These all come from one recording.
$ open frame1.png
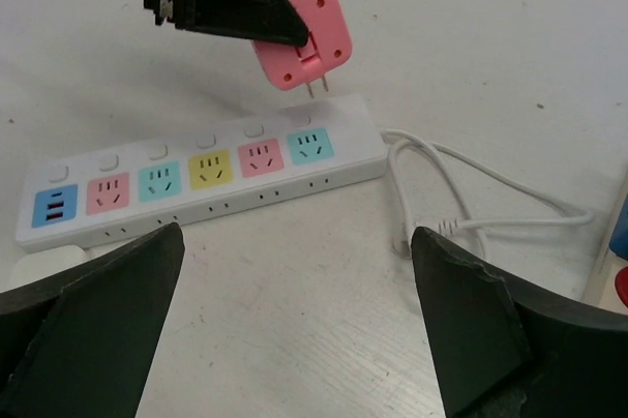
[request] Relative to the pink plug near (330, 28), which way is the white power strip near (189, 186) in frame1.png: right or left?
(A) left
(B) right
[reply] A
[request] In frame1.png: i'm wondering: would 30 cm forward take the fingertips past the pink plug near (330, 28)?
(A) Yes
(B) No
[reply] A
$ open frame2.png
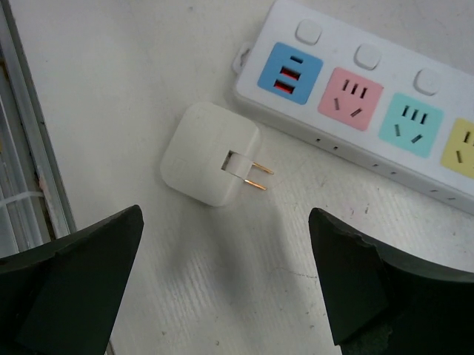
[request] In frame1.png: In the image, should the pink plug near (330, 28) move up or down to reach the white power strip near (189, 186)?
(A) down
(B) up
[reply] A
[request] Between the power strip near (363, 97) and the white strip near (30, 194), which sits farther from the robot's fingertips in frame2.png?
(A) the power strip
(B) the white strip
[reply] B
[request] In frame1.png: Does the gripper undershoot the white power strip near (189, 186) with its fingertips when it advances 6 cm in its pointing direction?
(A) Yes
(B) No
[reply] A
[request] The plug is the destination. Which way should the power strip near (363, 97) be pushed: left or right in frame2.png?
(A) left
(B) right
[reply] A
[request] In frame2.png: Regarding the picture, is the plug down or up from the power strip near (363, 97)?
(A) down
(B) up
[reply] A
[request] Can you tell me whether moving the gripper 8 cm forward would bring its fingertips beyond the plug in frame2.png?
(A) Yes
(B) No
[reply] A
